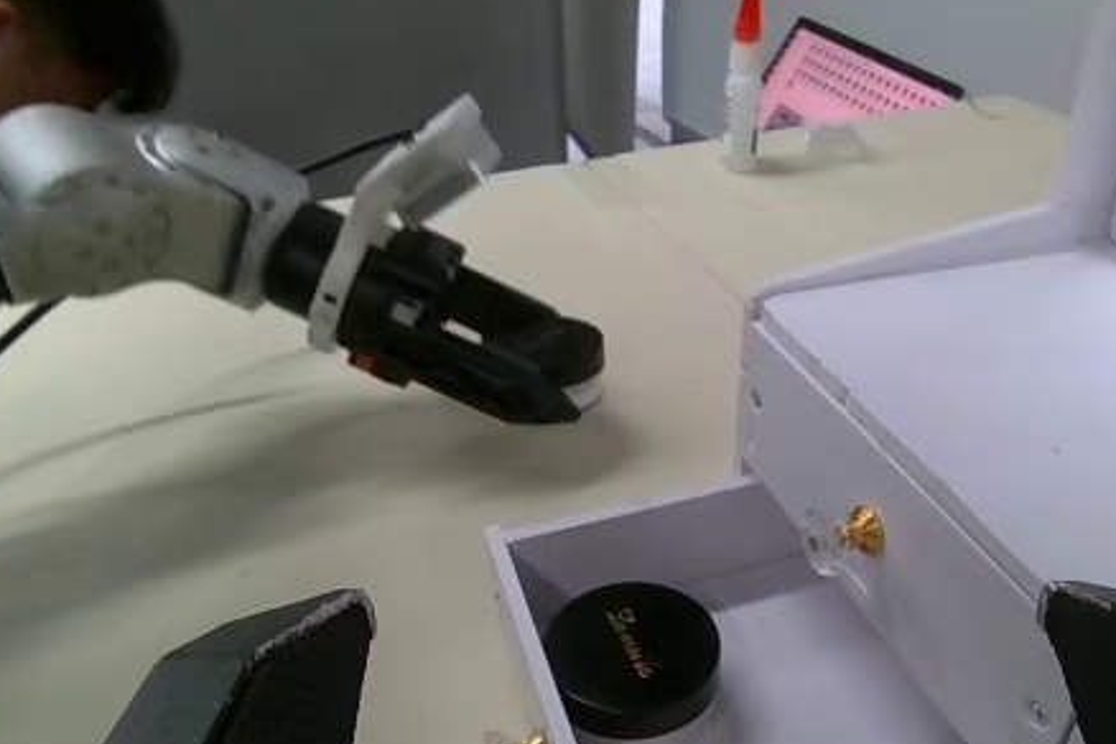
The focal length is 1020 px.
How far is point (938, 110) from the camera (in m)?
0.82
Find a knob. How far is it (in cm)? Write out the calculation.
Position in the image: (857, 536)
Edge pixels: (805, 546), (886, 534)
Span in the image = sqrt((886 - 805)**2 + (546 - 534)**2) = 82 px
True span ~ 2.0 cm
Distance from the camera = focal length * true span / span in the image = 1020 * 2.0 / 82 = 24.9 cm
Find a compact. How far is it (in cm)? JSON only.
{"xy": [635, 651], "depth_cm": 29.5}
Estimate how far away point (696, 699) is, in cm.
28.5
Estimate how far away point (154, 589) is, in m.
0.38
